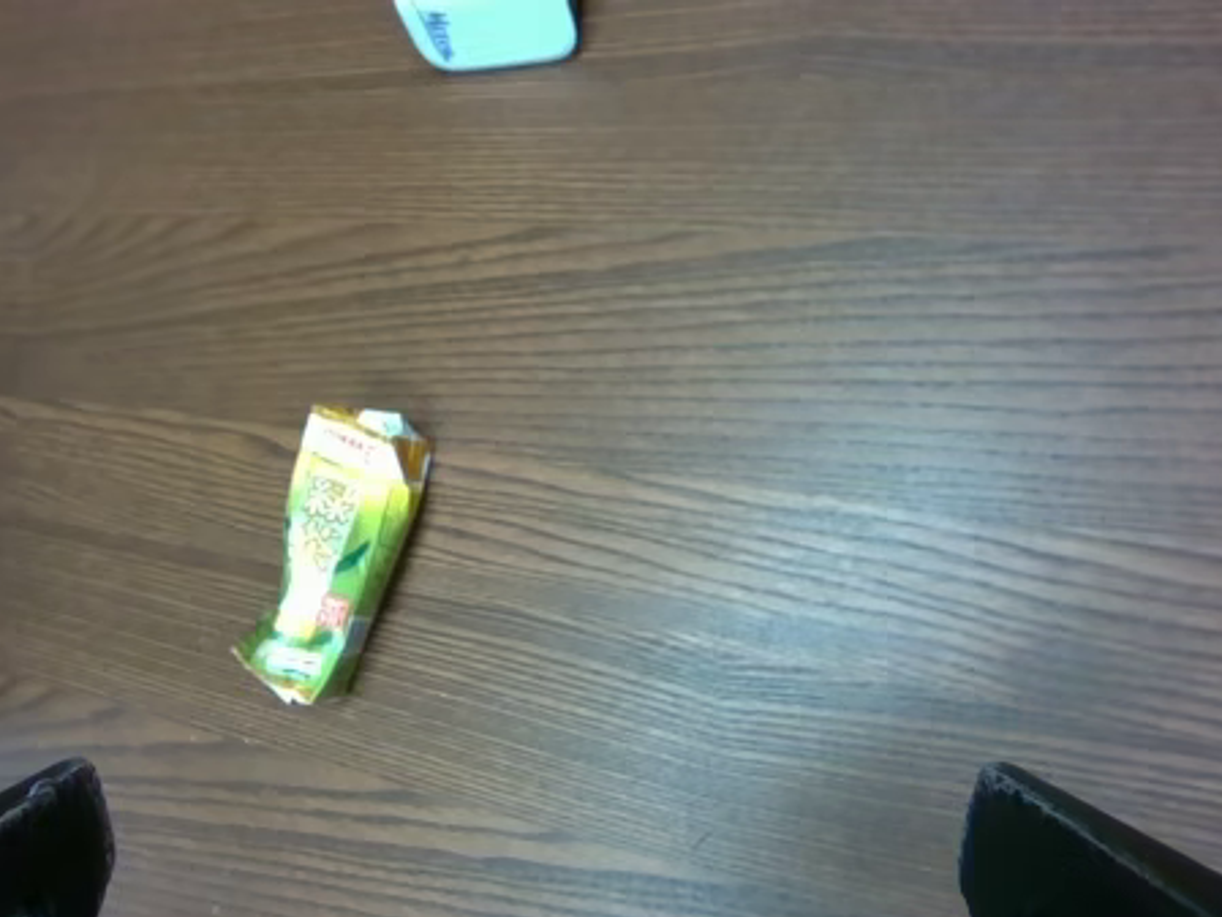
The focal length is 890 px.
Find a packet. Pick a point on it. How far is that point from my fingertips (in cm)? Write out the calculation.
Where the fingertips would meet: pixel (528, 809), depth ≈ 9.5 cm
Packet: pixel (360, 474), depth ≈ 41.3 cm
Ahead = object depth − fingertip depth = 41.3 − 9.5 = 31.8 cm
Right of the fingertips ≈ -7.9 cm
Down from the fingertips ≈ -4.0 cm
Total distance = √(ahead² + right² + down²) = √(31.8² + (-7.9)² + (-4.0)²) = 33.0 cm
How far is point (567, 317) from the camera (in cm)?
43.4
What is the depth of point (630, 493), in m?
0.406
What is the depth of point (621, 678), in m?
0.391
